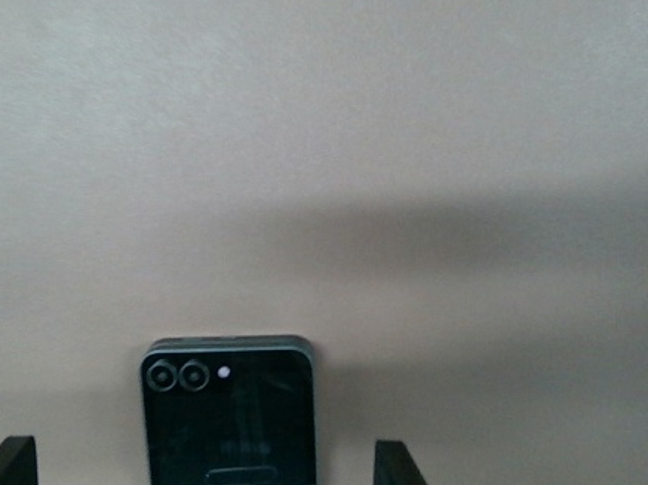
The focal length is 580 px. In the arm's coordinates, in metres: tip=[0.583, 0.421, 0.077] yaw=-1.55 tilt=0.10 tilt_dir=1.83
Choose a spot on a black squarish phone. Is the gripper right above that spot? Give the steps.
Black squarish phone: at (230, 433)
Spot straight below the gripper: (235, 372)
Gap right in the image ≈ -0.003 m
Gap up in the image ≈ -0.026 m
Image right, in the arm's axes = (cos(yaw), sin(yaw)) = (cos(-1.55), sin(-1.55)) = (0.021, -1.000)
Image up, in the arm's axes = (-sin(yaw), cos(yaw)) = (1.000, 0.021)
Move = gap right × image right + gap up × image up = -0.003 × (0.021, -1.000) + (-0.026) × (1.000, 0.021) = (-0.026, 0.002) m
Target = tip + move = (0.583, 0.421) + (-0.026, 0.002) = (0.557, 0.423) m
Length of the move = √((-0.026)² + 0.002²) = 0.026 m
Lined up (within 0.02 m)? 0.026 ≥ 0.02, so no
